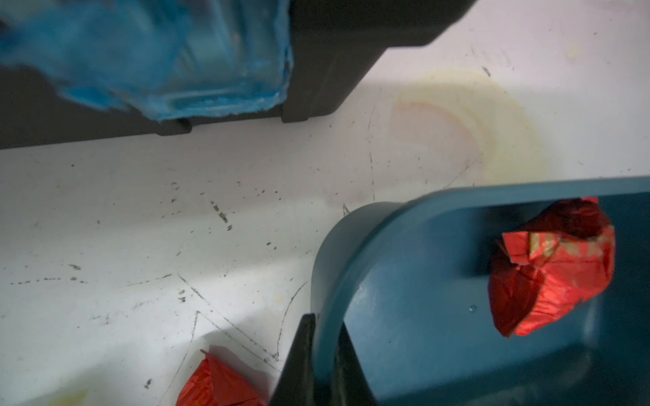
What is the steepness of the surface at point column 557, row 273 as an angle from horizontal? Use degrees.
9
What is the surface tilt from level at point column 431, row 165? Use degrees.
0
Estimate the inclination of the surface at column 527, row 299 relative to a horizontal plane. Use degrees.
67
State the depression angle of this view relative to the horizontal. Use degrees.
78
